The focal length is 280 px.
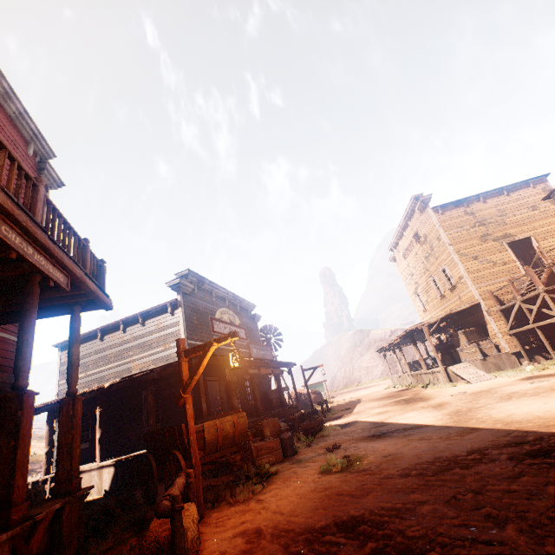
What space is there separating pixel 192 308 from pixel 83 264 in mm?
8723

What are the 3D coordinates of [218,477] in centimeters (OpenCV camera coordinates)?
(-169, 577, 802)

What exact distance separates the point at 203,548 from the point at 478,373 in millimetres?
15787

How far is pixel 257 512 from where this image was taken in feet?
15.6

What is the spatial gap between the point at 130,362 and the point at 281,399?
29.7 feet

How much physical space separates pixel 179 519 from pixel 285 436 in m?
5.80

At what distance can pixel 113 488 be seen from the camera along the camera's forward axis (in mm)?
9891

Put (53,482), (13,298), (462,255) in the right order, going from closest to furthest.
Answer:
(13,298) → (53,482) → (462,255)

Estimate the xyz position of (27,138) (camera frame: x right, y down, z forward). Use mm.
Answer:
(-9283, -5165, 10297)

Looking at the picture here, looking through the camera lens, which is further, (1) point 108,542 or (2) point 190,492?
(1) point 108,542

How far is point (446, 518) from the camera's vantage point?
10.4 ft

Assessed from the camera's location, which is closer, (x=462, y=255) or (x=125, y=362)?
(x=125, y=362)

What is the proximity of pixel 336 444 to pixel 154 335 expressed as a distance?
9712 mm

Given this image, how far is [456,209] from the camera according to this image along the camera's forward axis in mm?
19453

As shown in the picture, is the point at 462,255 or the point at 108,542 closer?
the point at 108,542

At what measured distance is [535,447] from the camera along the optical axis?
4.44 metres

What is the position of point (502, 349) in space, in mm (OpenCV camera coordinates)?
(13165, 4185, 16234)

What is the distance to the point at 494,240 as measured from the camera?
1823 cm

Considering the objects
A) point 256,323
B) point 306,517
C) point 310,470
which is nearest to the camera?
point 306,517

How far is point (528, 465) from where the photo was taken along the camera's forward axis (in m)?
3.94

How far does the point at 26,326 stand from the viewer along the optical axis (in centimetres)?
457

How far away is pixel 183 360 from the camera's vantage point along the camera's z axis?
20.0 ft

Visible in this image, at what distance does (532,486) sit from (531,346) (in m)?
16.7
